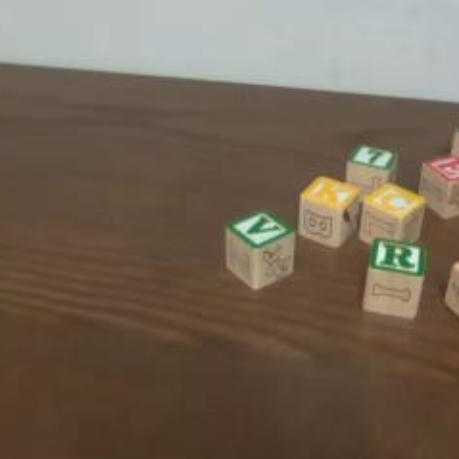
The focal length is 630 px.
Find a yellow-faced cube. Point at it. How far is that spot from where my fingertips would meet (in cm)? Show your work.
Where the fingertips would meet: pixel (261, 408), depth ~ 9.5 cm
Yellow-faced cube: pixel (329, 216), depth ~ 39.0 cm
Ahead = object depth - fingertip depth = 39.0 - 9.5 = 29.5 cm
Right of the fingertips ~ 3.9 cm
Down from the fingertips ~ -1.6 cm
Straight-line distance = sqrt(ahead**2 + right**2 + down**2) = sqrt(29.5**2 + 3.9**2 + (-1.6)**2) = 29.8 cm
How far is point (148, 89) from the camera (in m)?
0.618
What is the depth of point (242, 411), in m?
0.292
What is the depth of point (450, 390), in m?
0.304
